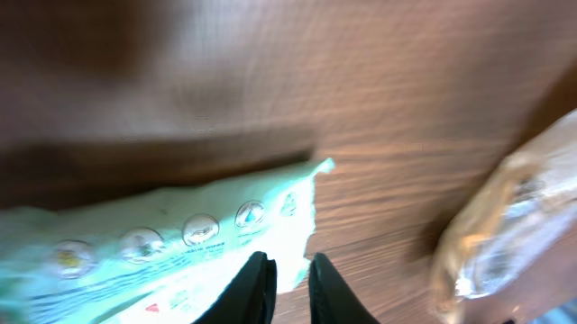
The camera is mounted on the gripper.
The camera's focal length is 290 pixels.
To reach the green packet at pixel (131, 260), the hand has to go left.
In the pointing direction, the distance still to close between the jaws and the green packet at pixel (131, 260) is 1.2 centimetres.
